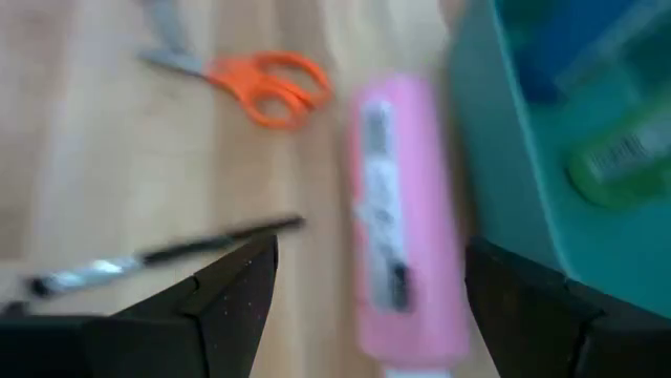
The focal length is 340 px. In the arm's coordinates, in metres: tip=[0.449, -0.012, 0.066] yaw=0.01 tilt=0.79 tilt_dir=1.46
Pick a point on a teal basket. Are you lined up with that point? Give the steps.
Teal basket: pixel (602, 245)
Spot straight below the gripper: (337, 283)
Gap right in the image: about 0.165 m
Gap up in the image: about 0.027 m
Image right, in the arm's axes = (cos(yaw), sin(yaw)) = (cos(0.01), sin(0.01)) = (1.000, 0.010)
Image up, in the arm's axes = (-sin(yaw), cos(yaw)) = (-0.010, 1.000)
Move = gap right * image right + gap up * image up = 0.165 * (1.000, 0.010) + 0.027 * (-0.010, 1.000) = (0.165, 0.029) m
Target = tip + move = (0.449, -0.012) + (0.165, 0.029) = (0.614, 0.017) m
Length of the move = sqrt(0.165^2 + 0.029^2) = 0.168 m
Lined up (within 0.02 m)? 0.168 >= 0.02, so no
